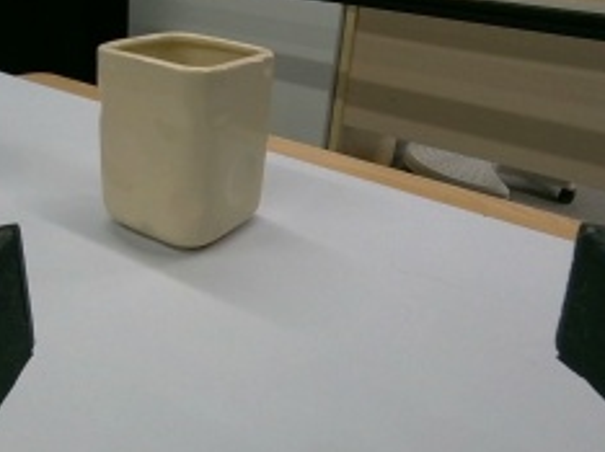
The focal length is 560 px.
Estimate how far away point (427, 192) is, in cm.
48.7
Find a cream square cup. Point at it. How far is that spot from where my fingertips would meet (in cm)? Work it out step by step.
Where the fingertips would meet: at (288, 241), depth: about 11.2 cm
Cream square cup: at (182, 81), depth: about 27.7 cm
Forward = object depth - fingertip depth = 27.7 - 11.2 = 16.5 cm
Right of the fingertips: about -3.9 cm
Down from the fingertips: about -6.9 cm
Straight-line distance = sqrt(forward^2 + right^2 + down^2) = sqrt(16.5^2 + (-3.9)^2 + (-6.9)^2) = 18.3 cm
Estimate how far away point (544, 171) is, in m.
1.349
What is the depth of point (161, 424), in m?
0.211
